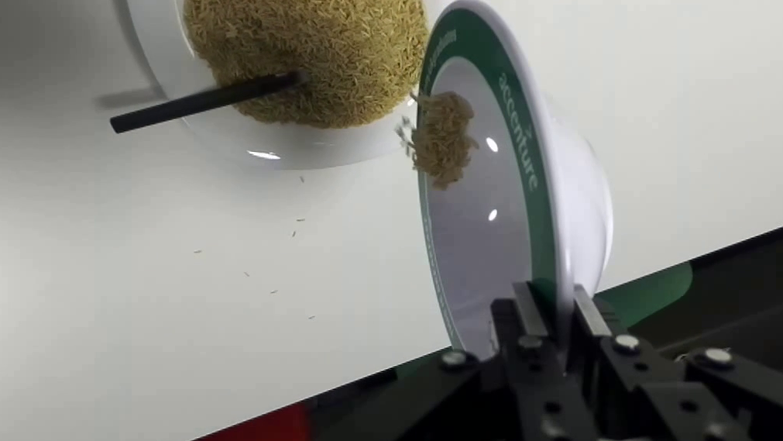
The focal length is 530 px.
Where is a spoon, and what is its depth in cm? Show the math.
Position in the image: (191, 105)
Edges: (110, 125), (305, 75)
Size in the image = sqrt((305 - 110)**2 + (125 - 75)**2) = 201 px
True size ~ 13.6 cm
Depth = focal length * true size / size in the image = 530 * 13.6 / 201 = 35.9 cm
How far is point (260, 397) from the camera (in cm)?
72.7
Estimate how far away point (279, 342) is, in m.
0.651
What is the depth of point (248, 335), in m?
0.629
